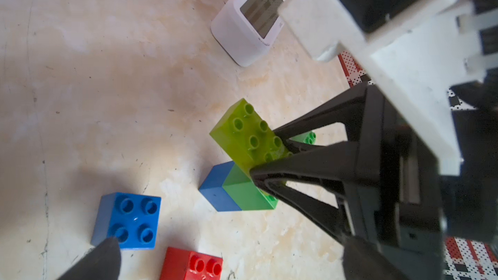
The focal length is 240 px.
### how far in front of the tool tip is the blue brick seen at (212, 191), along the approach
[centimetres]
approx. 10.6 centimetres

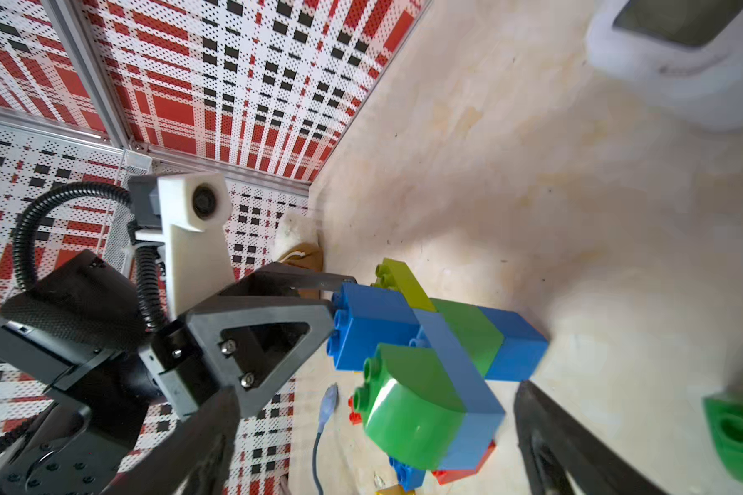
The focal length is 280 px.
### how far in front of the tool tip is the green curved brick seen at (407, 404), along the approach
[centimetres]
approx. 1.0 centimetres

